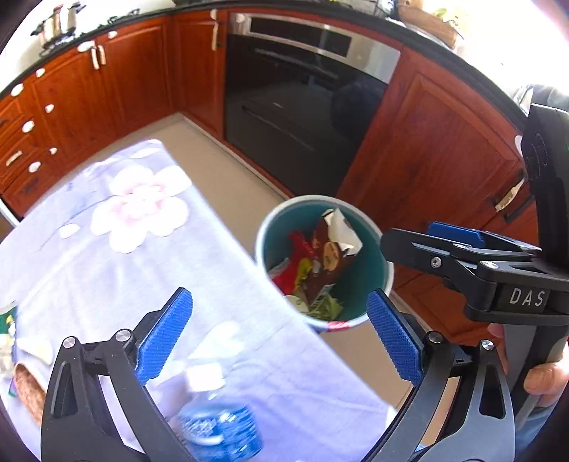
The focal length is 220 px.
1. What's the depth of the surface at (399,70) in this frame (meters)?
0.303 m
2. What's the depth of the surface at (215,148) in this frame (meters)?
1.070 m
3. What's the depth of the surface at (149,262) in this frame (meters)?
0.225 m
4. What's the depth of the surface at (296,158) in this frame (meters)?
0.706 m
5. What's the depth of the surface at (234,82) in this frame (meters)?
0.677 m
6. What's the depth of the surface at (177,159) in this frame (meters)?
0.994 m
